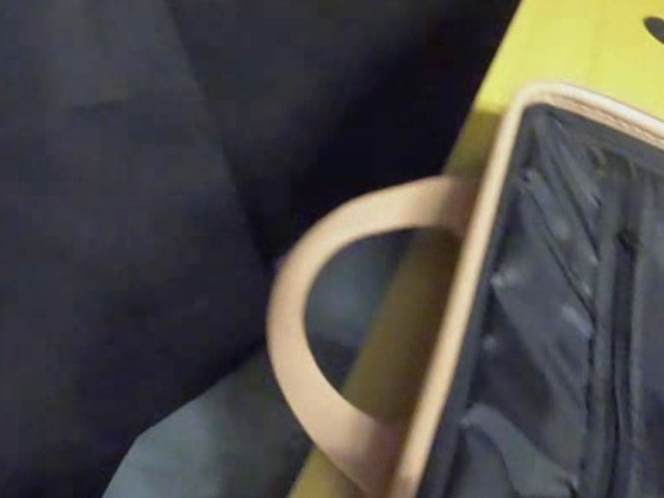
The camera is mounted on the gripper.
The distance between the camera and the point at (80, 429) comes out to 69.3 cm.
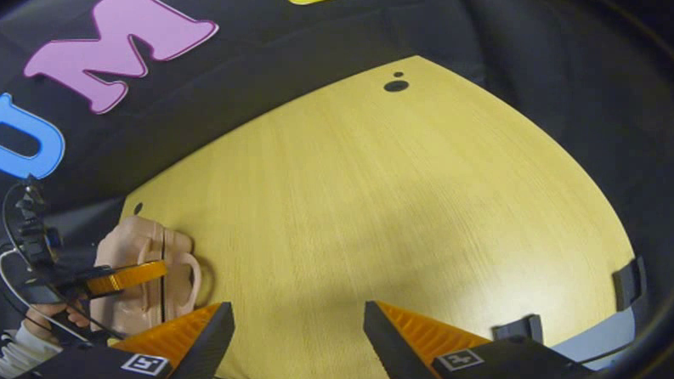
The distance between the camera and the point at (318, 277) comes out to 34.6 cm.
